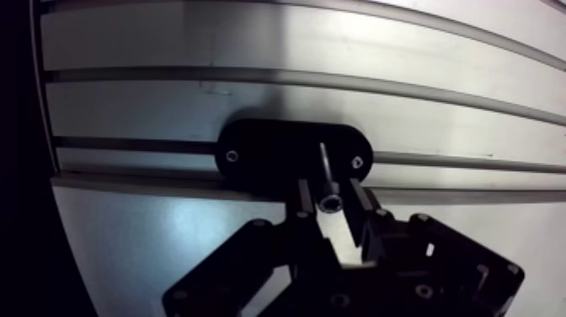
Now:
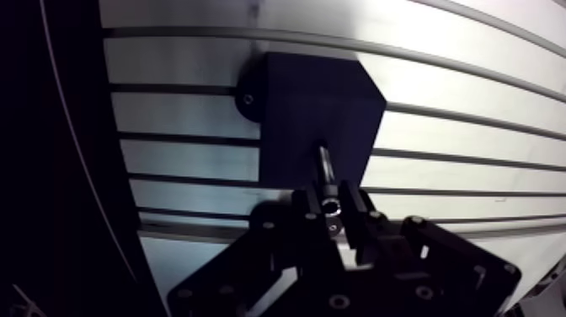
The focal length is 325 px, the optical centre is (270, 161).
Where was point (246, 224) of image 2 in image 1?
[212, 165]
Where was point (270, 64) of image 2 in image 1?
out of view
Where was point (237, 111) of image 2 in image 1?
out of view
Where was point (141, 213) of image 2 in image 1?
[59, 150]
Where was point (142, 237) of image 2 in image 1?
[58, 186]
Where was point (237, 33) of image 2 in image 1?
out of view
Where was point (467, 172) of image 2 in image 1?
[530, 74]
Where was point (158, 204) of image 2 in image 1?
[81, 128]
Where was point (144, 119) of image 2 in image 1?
out of view
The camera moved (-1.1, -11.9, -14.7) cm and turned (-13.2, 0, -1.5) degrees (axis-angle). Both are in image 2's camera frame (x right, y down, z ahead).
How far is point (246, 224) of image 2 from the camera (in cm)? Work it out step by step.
Same point in image 1: (212, 165)
Lens distortion: small
With the camera's turn undone = (212, 165) rotated by (13.2, 0, 1.5) degrees = (211, 87)
Shift in y = 87 - 224 = -137 px
Pixels from centre = 87 - 161 = -74 px
Depth = (focal length × move down - pixels from centre × move ahead) / shift = (325 × (-11.9) - (-74) × (-14.7)) / (-137) = (-3867.5 - 1087.8) / (-137) = -4955.3 / (-137) = 36.2 cm
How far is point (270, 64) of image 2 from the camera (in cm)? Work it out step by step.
Same point in image 1: out of view, so can't triangulate
Depth ≈ 21.5 cm
